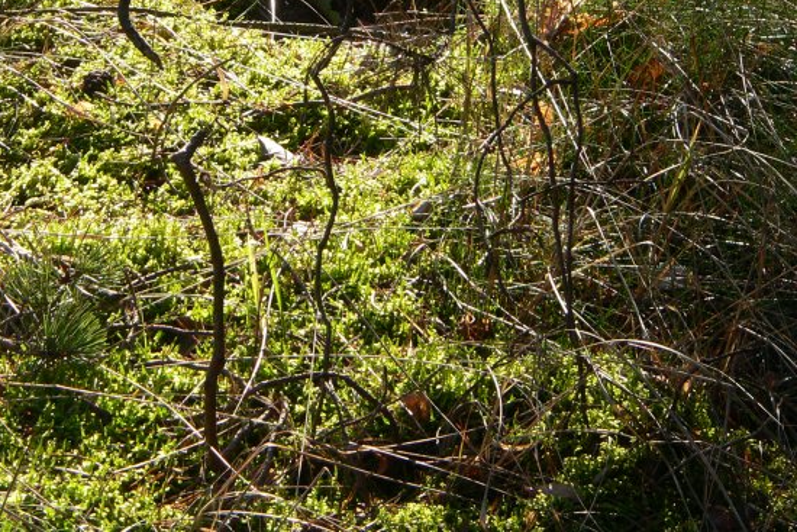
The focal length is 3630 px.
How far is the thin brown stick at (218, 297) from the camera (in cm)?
328.4
